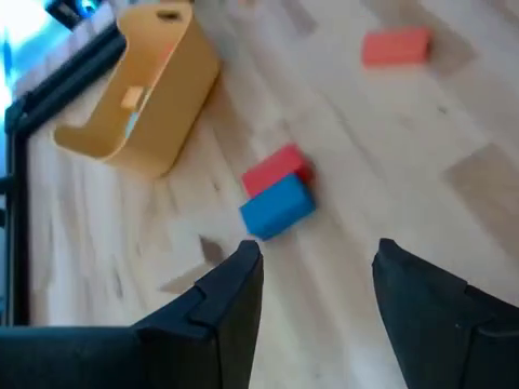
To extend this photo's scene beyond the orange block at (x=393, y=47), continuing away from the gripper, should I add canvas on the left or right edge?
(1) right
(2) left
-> (1)
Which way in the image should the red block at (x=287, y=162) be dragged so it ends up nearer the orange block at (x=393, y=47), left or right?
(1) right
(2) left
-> (1)
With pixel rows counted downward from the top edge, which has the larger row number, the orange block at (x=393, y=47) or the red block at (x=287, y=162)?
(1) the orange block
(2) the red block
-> (2)
